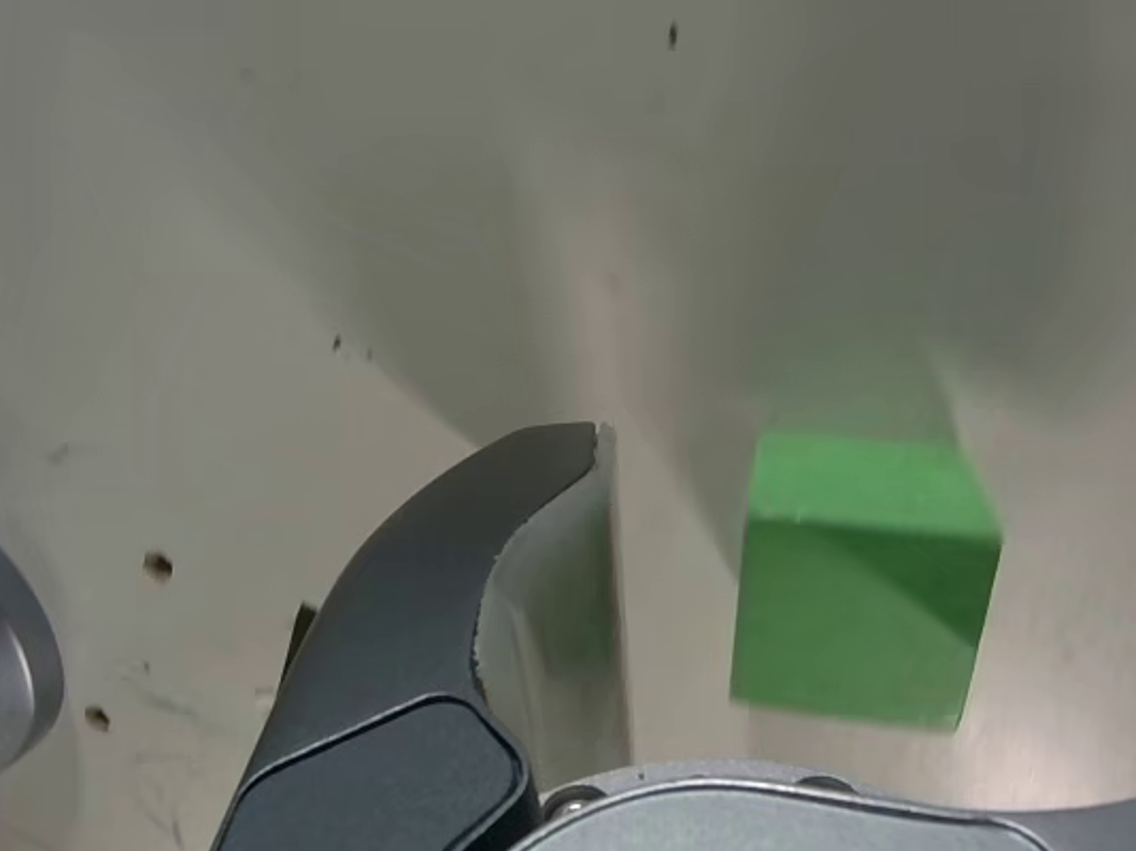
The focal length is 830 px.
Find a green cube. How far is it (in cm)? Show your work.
Pixel: (866, 571)
Opposite edges: (741, 563), (991, 589)
Span in pixels = √((991 − 741)² + (589 − 563)²) = 251 px
Real span ≈ 4.0 cm
Distance from the camera = focal length × real span ÷ span in pixels = 830 × 4.0 ÷ 251 = 13.2 cm
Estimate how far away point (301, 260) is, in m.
0.18
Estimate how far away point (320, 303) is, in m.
0.18
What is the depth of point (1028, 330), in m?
0.15
